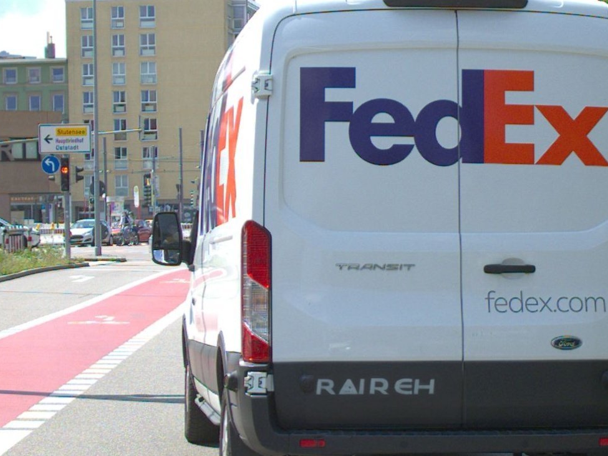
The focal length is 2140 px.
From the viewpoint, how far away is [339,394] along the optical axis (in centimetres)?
922

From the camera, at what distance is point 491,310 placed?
30.5 ft

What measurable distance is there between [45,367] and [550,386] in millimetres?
12586

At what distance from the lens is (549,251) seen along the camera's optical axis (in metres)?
9.38

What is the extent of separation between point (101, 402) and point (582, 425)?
8688 mm

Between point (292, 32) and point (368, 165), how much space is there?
0.67 metres

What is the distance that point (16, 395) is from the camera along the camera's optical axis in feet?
59.2

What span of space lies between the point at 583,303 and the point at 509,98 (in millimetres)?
949

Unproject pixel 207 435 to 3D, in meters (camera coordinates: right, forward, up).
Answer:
(-0.62, 13.79, -1.33)

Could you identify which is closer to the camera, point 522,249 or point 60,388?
point 522,249

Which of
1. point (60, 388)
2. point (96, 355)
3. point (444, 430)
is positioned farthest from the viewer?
point (96, 355)

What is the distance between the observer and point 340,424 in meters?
9.14

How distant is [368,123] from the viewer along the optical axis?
9325mm

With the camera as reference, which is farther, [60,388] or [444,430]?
[60,388]

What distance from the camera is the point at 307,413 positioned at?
927 centimetres

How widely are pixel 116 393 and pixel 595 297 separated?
942 cm

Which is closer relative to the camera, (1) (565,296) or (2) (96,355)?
(1) (565,296)

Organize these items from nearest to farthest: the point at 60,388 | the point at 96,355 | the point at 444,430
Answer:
the point at 444,430 → the point at 60,388 → the point at 96,355

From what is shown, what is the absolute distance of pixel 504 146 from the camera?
30.8ft

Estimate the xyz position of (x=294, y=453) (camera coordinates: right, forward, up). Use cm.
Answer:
(-4, 923, -97)

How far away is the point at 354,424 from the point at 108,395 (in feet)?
30.2

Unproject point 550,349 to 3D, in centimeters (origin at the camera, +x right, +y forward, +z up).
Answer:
(108, 930, -53)

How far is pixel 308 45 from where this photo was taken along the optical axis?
935 centimetres
